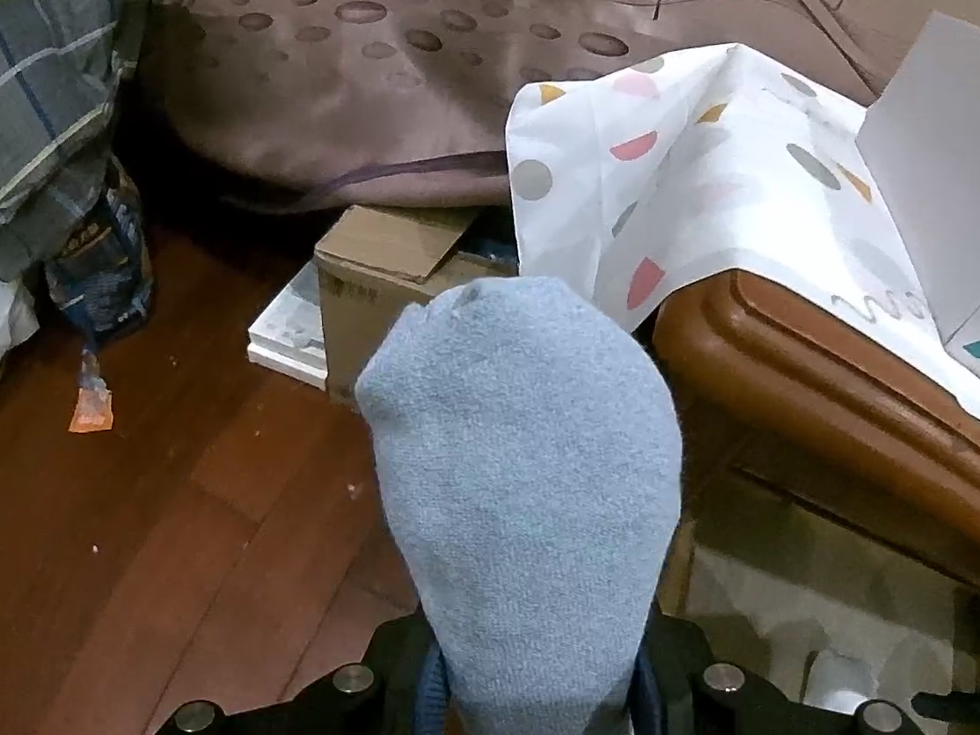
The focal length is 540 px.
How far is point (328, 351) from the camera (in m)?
0.557
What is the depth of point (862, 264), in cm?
15.9
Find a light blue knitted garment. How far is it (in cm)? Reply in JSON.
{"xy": [525, 431], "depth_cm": 8.4}
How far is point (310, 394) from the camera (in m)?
0.636
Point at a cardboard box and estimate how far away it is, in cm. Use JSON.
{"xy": [378, 260], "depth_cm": 45.6}
